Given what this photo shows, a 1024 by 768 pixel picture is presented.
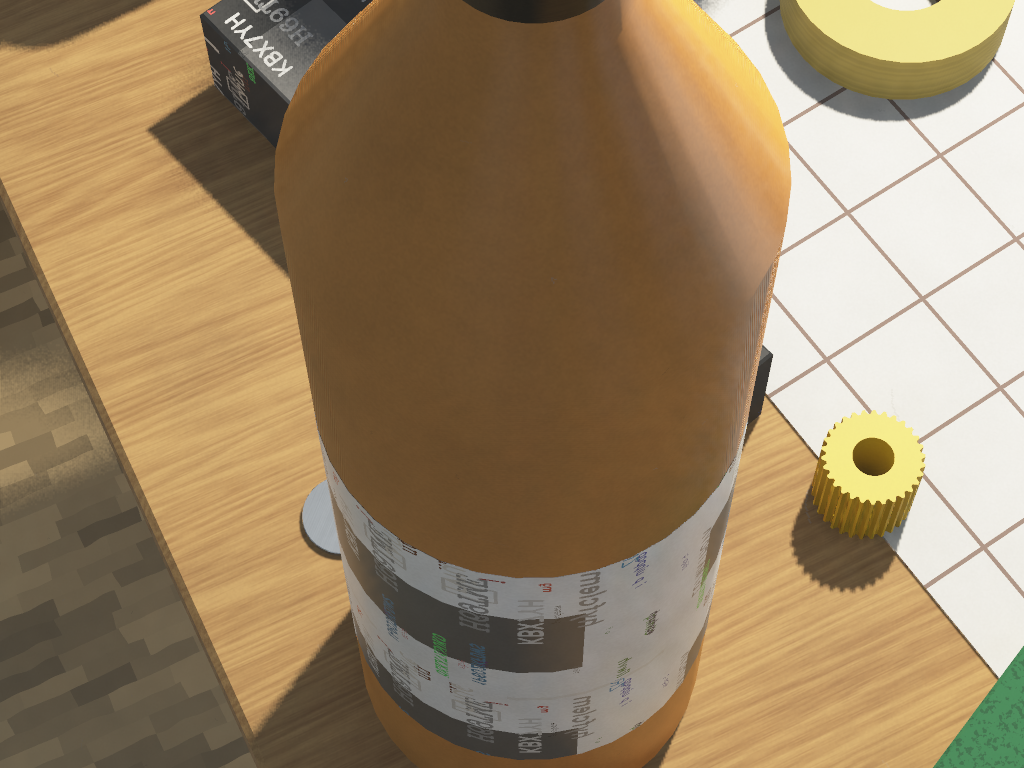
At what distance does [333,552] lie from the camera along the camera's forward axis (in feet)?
2.000

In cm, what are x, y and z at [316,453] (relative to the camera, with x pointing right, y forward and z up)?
(-5.3, 62.5, -1.9)

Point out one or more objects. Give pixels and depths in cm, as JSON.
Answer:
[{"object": "gear", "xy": [868, 474], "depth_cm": 61.9}]

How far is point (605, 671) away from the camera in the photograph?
0.498 metres

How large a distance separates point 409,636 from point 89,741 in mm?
896

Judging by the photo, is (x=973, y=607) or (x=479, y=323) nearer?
(x=479, y=323)

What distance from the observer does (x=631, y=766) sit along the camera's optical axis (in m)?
0.576

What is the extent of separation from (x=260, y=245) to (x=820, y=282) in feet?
0.519

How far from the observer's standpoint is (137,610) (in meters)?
1.385

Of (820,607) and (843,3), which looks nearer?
(820,607)

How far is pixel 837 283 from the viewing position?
646 mm

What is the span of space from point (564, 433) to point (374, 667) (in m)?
0.178

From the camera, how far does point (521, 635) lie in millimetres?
470

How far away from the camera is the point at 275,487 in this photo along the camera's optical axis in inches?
24.42

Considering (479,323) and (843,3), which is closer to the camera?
(479,323)

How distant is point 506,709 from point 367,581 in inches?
1.91

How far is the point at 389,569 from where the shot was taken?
0.466 metres

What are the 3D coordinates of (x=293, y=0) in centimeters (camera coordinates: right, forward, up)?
(-6.1, 64.7, 10.8)
